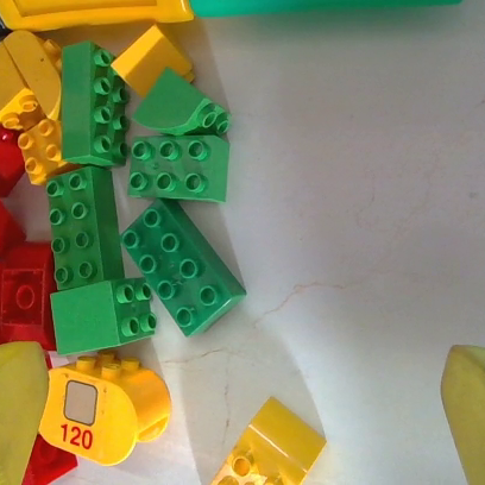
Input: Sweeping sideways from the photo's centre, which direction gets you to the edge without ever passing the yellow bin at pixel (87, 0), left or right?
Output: Right.
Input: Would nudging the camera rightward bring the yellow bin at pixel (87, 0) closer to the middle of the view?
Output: No.
